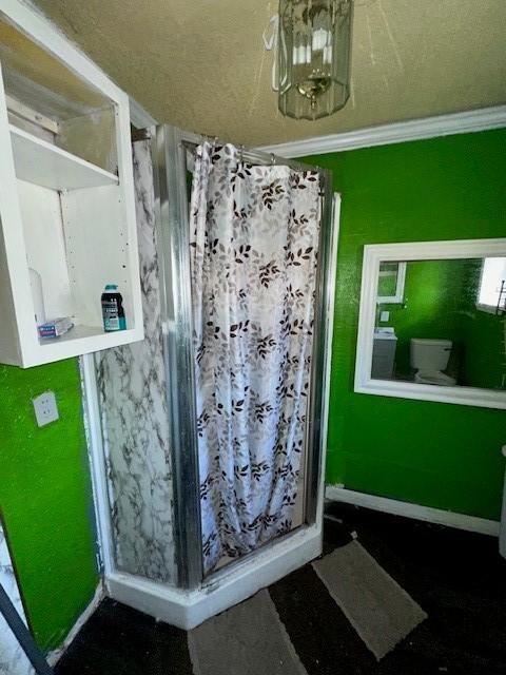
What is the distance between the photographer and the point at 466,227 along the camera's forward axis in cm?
157

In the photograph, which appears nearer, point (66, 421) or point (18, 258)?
point (18, 258)

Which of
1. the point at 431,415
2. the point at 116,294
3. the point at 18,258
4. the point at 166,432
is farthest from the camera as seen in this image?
the point at 431,415

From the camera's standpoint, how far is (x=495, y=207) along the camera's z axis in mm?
1507

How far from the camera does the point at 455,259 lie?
1607mm

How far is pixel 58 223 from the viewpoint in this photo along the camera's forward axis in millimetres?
956

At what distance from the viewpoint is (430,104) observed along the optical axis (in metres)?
1.38

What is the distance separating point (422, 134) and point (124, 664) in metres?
2.88

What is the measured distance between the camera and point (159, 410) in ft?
3.65

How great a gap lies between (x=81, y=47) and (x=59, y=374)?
1.27 metres

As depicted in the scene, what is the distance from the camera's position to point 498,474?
65.1 inches

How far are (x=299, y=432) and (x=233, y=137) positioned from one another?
69.5 inches

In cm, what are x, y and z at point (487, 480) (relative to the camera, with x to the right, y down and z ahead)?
(140, 85, 168)

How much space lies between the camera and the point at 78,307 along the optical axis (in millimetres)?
1000

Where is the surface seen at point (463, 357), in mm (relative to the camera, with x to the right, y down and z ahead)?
(1268, 118, 1694)

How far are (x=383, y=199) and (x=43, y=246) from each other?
1744 millimetres

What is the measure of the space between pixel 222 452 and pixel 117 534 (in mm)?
641

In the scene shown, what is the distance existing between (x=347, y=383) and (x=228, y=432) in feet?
3.30

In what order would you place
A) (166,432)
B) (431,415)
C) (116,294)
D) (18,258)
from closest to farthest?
(18,258) → (116,294) → (166,432) → (431,415)

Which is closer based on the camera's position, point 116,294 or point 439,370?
point 116,294

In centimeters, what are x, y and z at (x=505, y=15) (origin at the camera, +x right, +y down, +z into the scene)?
(83, -106, 93)

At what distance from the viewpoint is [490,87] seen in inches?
49.6
